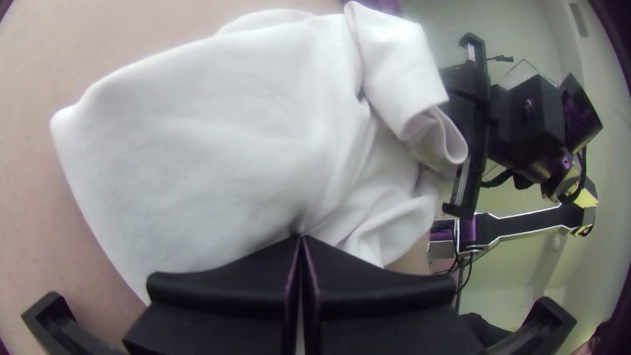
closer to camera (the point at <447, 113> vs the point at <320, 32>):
point at <320, 32>
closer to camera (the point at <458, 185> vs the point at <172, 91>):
point at <172, 91>
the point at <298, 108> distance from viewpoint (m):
0.09
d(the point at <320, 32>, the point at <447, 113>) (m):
0.10
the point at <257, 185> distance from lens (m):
0.07
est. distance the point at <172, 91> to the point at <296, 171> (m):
0.05
